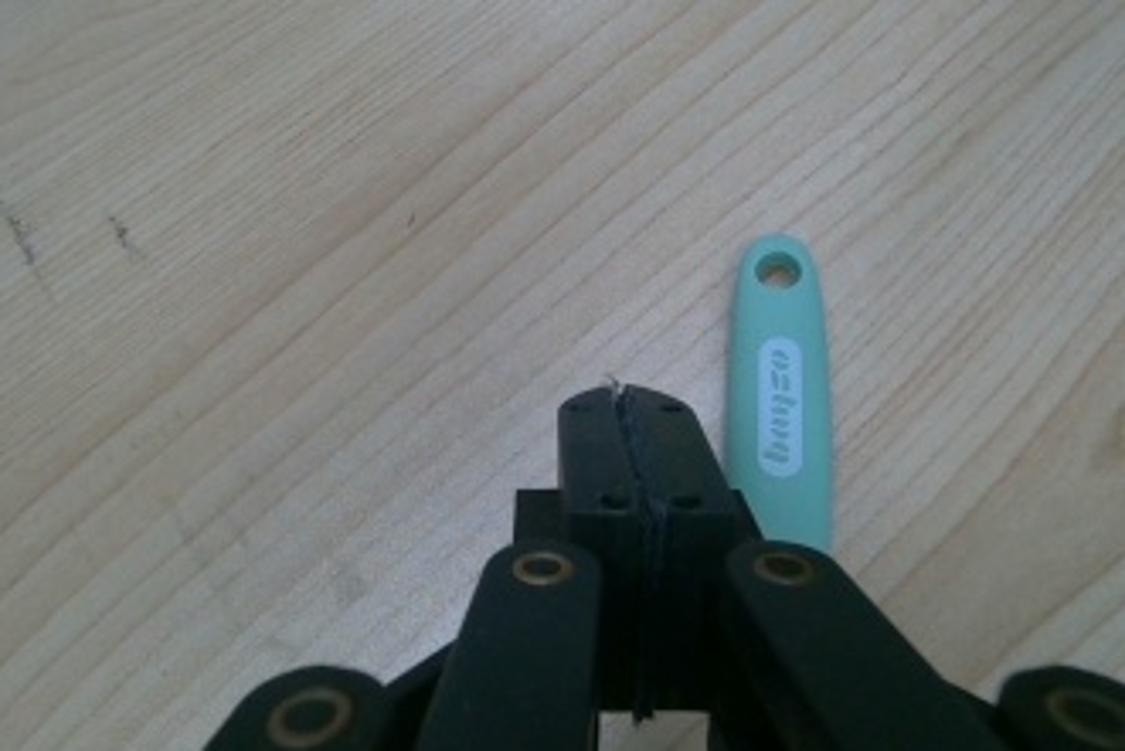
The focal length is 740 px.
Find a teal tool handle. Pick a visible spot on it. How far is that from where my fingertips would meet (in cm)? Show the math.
Where the fingertips would meet: pixel (607, 457), depth ≈ 11.4 cm
Teal tool handle: pixel (783, 392), depth ≈ 12.7 cm
Forward = object depth - fingertip depth = 12.7 - 11.4 = 1.3 cm
Right of the fingertips ≈ 3.1 cm
Down from the fingertips ≈ -1.0 cm
Straight-line distance = √(forward² + right² + down²) = √(1.3² + 3.1² + (-1.0)²) = 3.5 cm
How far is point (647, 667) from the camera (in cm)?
8.2
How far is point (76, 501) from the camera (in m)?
0.151
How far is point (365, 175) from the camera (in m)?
0.163
